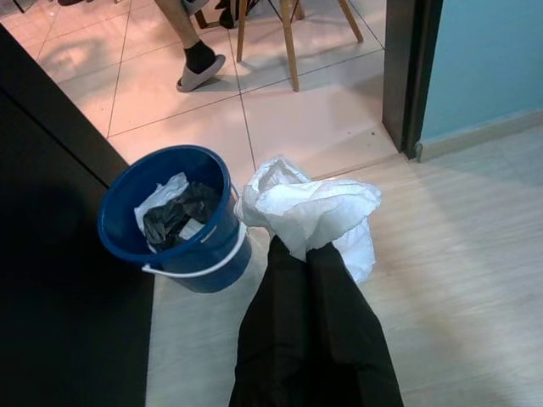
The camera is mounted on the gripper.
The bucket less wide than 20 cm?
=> No
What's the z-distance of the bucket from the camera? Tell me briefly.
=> Depth: 72.0 cm.
